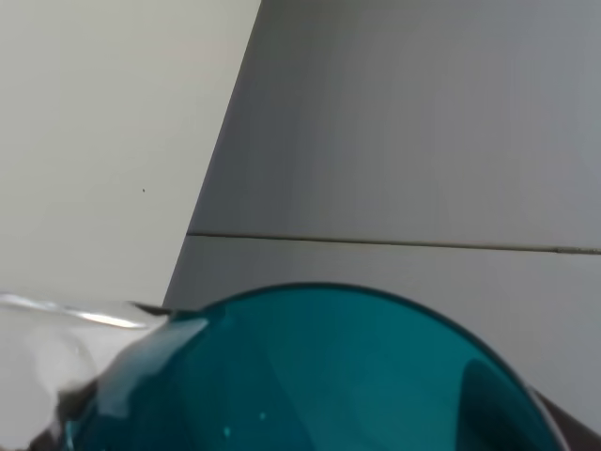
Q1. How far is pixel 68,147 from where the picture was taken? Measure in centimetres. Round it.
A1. 27 centimetres

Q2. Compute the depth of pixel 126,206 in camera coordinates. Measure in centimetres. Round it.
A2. 31 centimetres

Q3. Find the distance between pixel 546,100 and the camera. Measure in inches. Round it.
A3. 16 inches

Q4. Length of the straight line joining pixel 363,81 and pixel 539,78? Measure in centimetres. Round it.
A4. 14 centimetres

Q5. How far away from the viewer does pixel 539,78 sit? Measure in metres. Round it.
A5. 0.42 metres

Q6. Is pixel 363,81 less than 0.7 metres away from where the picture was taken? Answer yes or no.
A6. Yes

